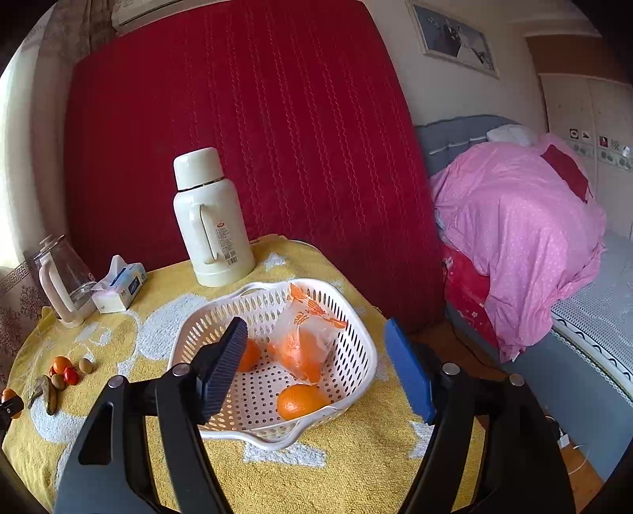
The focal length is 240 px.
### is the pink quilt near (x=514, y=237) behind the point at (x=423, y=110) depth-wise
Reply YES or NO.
NO

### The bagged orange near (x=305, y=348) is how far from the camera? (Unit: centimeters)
approx. 21.1 centimeters

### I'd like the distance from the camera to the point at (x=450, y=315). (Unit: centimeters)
approx. 108.2 centimeters

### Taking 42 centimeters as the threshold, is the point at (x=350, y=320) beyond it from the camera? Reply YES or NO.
NO

